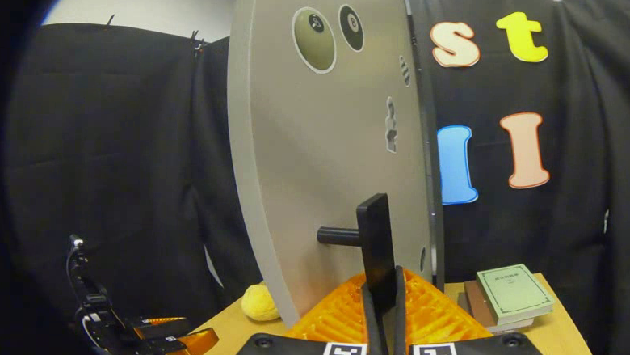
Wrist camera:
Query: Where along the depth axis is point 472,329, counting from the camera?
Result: 65 mm
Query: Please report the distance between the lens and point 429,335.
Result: 67 mm
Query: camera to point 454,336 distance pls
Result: 63 mm
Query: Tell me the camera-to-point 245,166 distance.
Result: 95 mm
